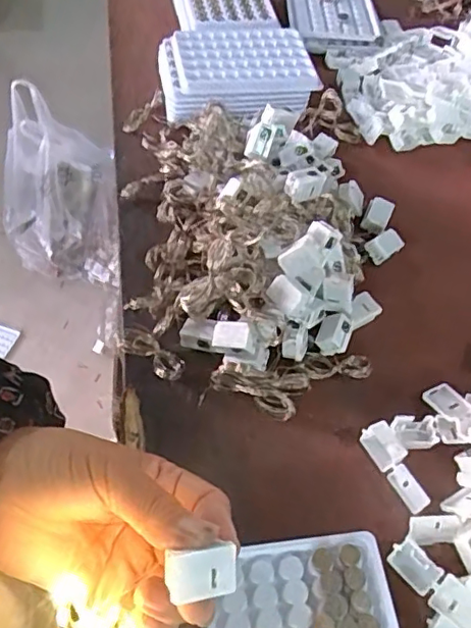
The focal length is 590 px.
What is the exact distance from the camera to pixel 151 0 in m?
0.67

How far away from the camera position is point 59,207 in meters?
1.26

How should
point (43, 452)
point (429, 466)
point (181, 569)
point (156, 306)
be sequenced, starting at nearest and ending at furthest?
point (181, 569) → point (43, 452) → point (429, 466) → point (156, 306)

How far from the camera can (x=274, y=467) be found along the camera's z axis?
359 mm

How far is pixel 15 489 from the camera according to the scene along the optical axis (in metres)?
0.26

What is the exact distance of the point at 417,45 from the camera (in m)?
0.63

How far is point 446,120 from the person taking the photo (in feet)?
1.78

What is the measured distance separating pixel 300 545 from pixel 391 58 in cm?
49.8

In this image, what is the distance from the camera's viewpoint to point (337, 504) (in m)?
0.35

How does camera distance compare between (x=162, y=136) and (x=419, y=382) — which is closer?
(x=419, y=382)

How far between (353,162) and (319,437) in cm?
27.4

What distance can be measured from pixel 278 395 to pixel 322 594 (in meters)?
0.12

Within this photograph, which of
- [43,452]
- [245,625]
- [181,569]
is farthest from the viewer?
[245,625]

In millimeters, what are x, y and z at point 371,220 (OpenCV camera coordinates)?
(108, -74, 472)

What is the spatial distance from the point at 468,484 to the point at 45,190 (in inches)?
43.81

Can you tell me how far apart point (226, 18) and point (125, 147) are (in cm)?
19.2

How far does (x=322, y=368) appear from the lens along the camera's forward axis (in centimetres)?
39.7

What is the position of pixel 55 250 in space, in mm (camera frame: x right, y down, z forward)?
(-397, -140, 1305)

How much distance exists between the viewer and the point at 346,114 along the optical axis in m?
0.56

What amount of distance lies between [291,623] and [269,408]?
0.415 feet

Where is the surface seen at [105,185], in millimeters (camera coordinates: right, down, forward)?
(-278, -276, 1268)

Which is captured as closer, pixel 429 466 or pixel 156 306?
pixel 429 466

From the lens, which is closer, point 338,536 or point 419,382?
point 338,536
